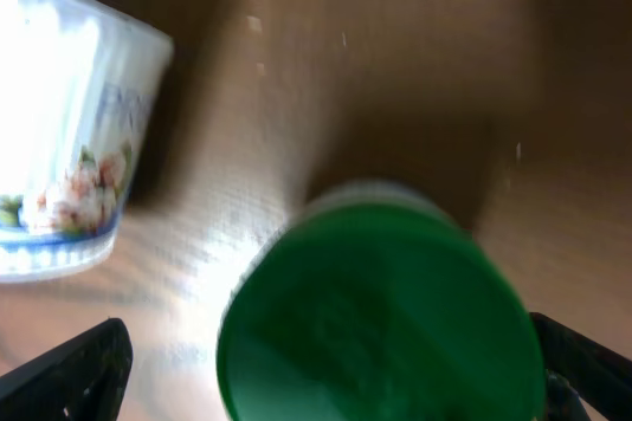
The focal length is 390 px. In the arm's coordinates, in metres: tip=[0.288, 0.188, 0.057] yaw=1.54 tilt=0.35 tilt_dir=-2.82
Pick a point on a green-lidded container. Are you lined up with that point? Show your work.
Green-lidded container: pixel (380, 313)
Where the gripper would land: (316, 352)
Error right in the picture ≈ 0.014 m
Error up in the picture ≈ 0.017 m
Picture right, in the arm's axes = (cos(yaw), sin(yaw)) = (cos(1.54), sin(1.54)) = (0.031, 1.000)
Picture up, in the arm's axes = (-sin(yaw), cos(yaw)) = (-1.000, 0.031)
Move = error right * picture right + error up * picture up = 0.014 * (0.031, 1.000) + 0.017 * (-1.000, 0.031) = (-0.017, 0.015) m
New position = tip + move = (0.288, 0.188) + (-0.017, 0.015) = (0.271, 0.203) m
Distance to move = sqrt((-0.017)^2 + 0.015^2) = 0.023 m
Lined up (within 0.02 m)? 0.023 >= 0.02, so no
